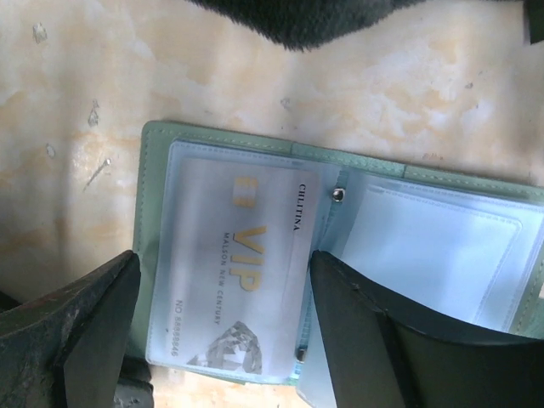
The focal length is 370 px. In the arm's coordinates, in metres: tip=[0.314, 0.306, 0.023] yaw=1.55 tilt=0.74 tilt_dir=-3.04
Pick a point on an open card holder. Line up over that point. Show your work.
Open card holder: at (156, 144)
Spot straight below the gripper: (227, 255)
Offset right in the image ≈ -0.031 m
Offset up in the image ≈ 0.044 m
Image right, in the arm's axes = (cos(yaw), sin(yaw)) = (cos(1.55), sin(1.55)) = (0.021, 1.000)
Image up, in the arm's axes = (-sin(yaw), cos(yaw)) = (-1.000, 0.021)
Move = offset right × image right + offset up × image up = -0.031 × (0.021, 1.000) + 0.044 × (-1.000, 0.021) = (-0.045, -0.030) m
Target = tip + move = (0.314, 0.306) + (-0.045, -0.030) = (0.269, 0.276) m
Distance to move = √((-0.045)² + (-0.030)²) = 0.054 m
Lined up before the move (within 0.02 m)? 0.054 ≥ 0.02, so no
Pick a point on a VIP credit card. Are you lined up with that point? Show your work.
VIP credit card: at (216, 213)
Spot straight below the gripper: (227, 255)
Offset right in the image ≈ -0.004 m
Offset up in the image ≈ 0.018 m
Image right, in the arm's axes = (cos(yaw), sin(yaw)) = (cos(1.55), sin(1.55)) = (0.021, 1.000)
Image up, in the arm's axes = (-sin(yaw), cos(yaw)) = (-1.000, 0.021)
Move = offset right × image right + offset up × image up = -0.004 × (0.021, 1.000) + 0.018 × (-1.000, 0.021) = (-0.018, -0.004) m
Target = tip + move = (0.314, 0.306) + (-0.018, -0.004) = (0.296, 0.302) m
Distance to move = √((-0.018)² + (-0.004)²) = 0.018 m
Lined up (within 0.02 m)? 0.018 < 0.02, so yes
